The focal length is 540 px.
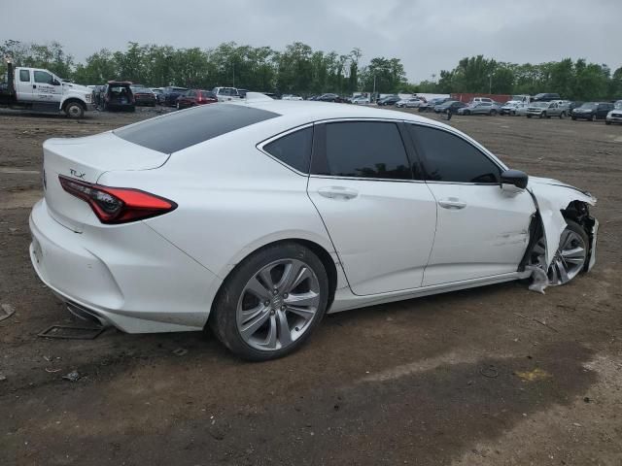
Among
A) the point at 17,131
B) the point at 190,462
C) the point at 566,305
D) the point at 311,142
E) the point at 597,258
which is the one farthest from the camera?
the point at 17,131

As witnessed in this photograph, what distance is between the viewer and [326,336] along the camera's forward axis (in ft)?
12.1

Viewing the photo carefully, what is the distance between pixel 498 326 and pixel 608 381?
85 centimetres

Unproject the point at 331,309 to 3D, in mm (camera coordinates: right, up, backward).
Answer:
(138, -503, -3549)

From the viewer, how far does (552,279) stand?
4.92m

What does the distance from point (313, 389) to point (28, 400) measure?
148cm

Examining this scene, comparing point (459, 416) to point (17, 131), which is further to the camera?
point (17, 131)

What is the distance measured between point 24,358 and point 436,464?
2355mm

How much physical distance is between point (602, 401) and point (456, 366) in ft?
2.70

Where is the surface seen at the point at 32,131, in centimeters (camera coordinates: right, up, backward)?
(-844, 308, -1630)

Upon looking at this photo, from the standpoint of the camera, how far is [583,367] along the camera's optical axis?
3477 mm

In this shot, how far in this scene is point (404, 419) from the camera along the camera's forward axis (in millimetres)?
2787

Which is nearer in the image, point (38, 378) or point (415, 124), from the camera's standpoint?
point (38, 378)

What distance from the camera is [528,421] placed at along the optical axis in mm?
2844

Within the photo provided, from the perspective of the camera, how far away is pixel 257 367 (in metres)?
3.20

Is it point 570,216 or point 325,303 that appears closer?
point 325,303

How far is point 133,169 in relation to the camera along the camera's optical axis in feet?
9.34

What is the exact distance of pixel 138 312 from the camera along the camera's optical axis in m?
2.80

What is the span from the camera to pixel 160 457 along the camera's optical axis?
2.41 m

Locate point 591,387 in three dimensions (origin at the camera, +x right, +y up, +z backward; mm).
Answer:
(1683, -930, -3229)

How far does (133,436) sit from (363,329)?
179 cm

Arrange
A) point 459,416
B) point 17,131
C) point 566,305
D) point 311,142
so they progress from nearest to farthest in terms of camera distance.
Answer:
point 459,416, point 311,142, point 566,305, point 17,131

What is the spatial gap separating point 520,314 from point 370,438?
2178mm
